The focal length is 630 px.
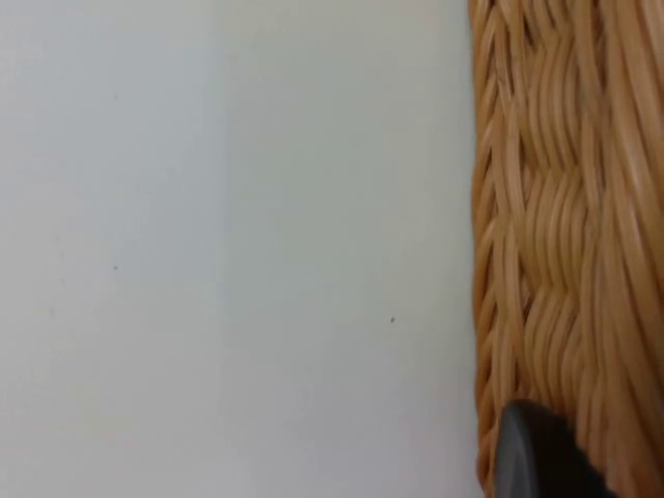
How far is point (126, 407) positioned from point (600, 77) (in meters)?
0.11

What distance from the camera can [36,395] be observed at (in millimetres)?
131

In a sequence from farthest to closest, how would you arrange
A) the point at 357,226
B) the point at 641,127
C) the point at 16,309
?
the point at 357,226 → the point at 16,309 → the point at 641,127

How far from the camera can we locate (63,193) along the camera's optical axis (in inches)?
5.27

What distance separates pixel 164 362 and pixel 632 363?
94 mm

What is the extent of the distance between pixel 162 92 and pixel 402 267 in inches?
2.83

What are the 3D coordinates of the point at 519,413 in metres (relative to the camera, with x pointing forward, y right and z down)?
(0.108, 0.031, 0.026)

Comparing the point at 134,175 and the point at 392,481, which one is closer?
the point at 134,175

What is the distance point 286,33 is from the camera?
0.15m

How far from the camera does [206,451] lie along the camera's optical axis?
145mm

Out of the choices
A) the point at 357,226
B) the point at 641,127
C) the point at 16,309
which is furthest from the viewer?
the point at 357,226

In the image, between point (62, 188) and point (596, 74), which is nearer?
point (596, 74)

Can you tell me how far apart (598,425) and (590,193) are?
37mm

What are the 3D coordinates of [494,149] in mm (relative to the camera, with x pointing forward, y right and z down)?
(140, 35, -24)

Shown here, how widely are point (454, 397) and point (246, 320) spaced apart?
61 mm

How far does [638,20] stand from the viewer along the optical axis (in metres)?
0.10

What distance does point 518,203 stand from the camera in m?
0.13

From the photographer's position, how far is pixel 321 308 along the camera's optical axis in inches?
6.19

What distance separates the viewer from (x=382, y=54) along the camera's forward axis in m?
0.16

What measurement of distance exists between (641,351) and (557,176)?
0.125 ft

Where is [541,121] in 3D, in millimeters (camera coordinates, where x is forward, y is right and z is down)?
(123, 39, -27)

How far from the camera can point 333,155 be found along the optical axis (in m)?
0.16

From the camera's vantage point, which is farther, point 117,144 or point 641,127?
point 117,144
